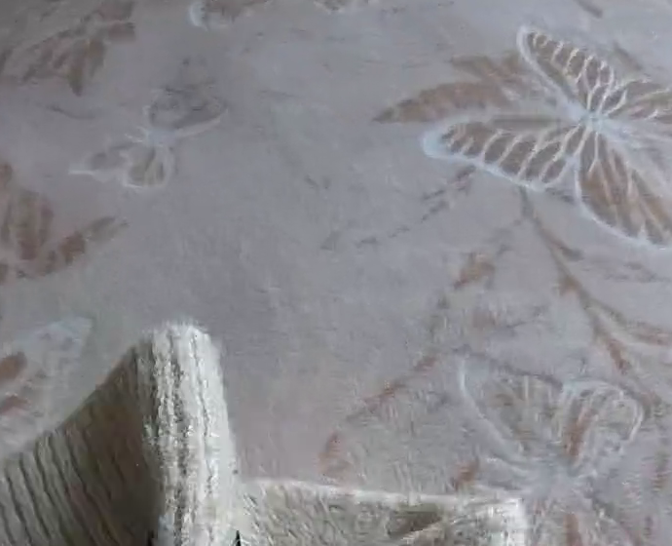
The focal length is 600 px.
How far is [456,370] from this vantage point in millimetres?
166

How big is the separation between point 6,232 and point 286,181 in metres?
0.119

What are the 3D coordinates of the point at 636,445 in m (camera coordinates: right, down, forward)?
(0.084, 0.041, 0.147)

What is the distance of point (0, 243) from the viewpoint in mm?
225

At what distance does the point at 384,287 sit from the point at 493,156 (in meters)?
0.075

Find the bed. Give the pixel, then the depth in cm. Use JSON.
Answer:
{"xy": [384, 189], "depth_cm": 21.4}

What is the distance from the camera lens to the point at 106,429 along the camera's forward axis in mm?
129

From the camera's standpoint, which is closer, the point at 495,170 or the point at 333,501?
the point at 333,501

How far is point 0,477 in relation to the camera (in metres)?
0.130

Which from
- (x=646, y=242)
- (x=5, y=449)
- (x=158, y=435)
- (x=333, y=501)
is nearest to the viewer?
(x=158, y=435)

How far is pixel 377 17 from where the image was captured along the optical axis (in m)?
0.298

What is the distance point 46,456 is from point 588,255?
172mm

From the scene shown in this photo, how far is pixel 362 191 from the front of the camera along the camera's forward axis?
0.214 metres

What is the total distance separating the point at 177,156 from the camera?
24.0 centimetres

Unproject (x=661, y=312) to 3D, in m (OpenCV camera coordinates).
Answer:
(0.104, 0.006, 0.172)

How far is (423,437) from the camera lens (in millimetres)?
154

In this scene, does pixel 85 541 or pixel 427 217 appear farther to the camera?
pixel 427 217

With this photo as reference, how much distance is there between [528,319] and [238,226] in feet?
0.333
